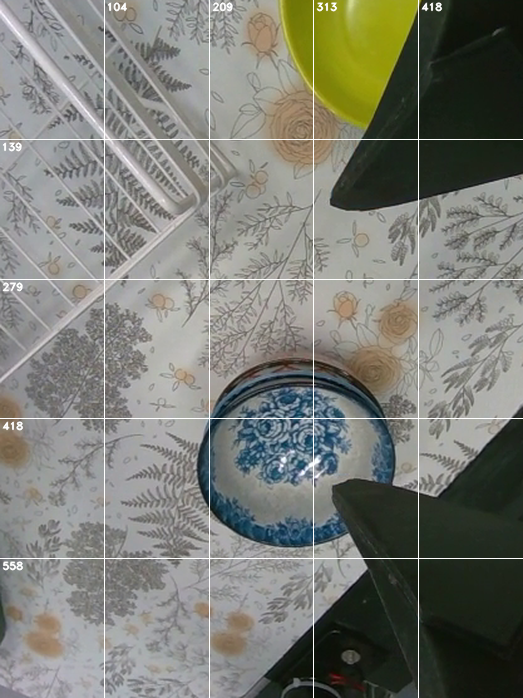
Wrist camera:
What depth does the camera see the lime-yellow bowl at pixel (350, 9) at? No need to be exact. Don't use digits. Twenty-four centimetres
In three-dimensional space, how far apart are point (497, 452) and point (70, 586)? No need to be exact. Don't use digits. Forty-four centimetres
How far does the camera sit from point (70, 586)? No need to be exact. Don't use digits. Fifty-two centimetres
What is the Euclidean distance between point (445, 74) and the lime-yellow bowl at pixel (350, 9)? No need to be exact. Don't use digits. Twenty-one centimetres
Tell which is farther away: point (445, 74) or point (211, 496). Point (211, 496)
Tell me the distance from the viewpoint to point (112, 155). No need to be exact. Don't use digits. Thirty-two centimetres
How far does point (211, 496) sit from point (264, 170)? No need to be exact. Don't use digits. Twenty-one centimetres
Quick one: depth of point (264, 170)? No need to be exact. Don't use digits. Thirty-one centimetres
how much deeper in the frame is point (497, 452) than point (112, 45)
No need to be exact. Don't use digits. Eight centimetres
